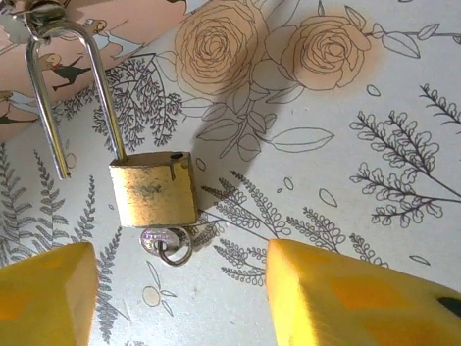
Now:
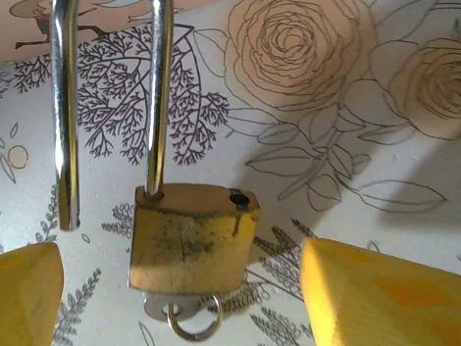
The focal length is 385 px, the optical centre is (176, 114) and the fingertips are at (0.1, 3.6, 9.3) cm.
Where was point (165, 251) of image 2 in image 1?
[133, 195]
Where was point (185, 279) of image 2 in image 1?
[151, 215]
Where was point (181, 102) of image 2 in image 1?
[154, 104]
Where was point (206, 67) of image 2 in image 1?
[165, 77]
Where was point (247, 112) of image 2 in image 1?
[193, 101]
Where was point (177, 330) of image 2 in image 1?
[165, 260]
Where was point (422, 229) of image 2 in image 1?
[320, 161]
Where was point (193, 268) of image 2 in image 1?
[153, 205]
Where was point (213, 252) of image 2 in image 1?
[162, 192]
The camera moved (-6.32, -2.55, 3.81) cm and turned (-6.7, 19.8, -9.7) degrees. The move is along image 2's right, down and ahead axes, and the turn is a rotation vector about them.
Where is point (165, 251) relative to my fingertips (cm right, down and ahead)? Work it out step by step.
Same point in image 1: (133, 195)
Lens distortion: small
With the camera's turn undone = (133, 195) rotated by (6.7, -19.8, 9.7) degrees = (-22, 134)
Disparity in x = -22 - 165 = -187 px
Pixels from centre = -22 - 176 = -198 px
Depth = (focal length · move right - pixels from centre · move ahead) / disparity = (385 · (-6.32) - (-198) · 3.81) / (-187) = (-2433.2 - (-754.38)) / (-187) = -1678.82 / (-187) = 9.0 cm
Right of the camera = (x - centre x) · depth / focal length = (165 - 176) · 9.0 / 385 = -0.3 cm
Down from the camera = (y - centre y) · depth / focal length = (251 - 114) · 9.0 / 385 = 3.2 cm
Offset = (right, down, depth) - fingertips = (-0.3, 3.2, 9.0) - (0.1, 3.6, 9.3) = (-0.4, -0.4, -0.3) cm
Is that point where the fingertips would close? yes
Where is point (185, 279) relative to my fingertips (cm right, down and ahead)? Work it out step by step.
Same point in image 1: (151, 215)
Lens distortion: small
With the camera's turn undone = (151, 215) rotated by (6.7, -19.8, 9.7) degrees = (-3, 157)
Disparity in x = -3 - 185 = -188 px
Pixels from centre = -3 - 176 = -179 px
Depth = (focal length · move right - pixels from centre · move ahead) / disparity = (385 · (-6.32) - (-179) · 3.81) / (-188) = (-2433.2 - (-681.99)) / (-188) = -1751.21 / (-188) = 9.3 cm
Right of the camera = (x - centre x) · depth / focal length = (185 - 176) · 9.3 / 385 = 0.2 cm
Down from the camera = (y - centre y) · depth / focal length = (279 - 114) · 9.3 / 385 = 4.0 cm
Offset = (right, down, depth) - fingertips = (0.2, 4.0, 9.3) - (0.1, 3.6, 9.3) = (0.1, 0.4, 0.0) cm
Is that point where the fingertips would close? yes
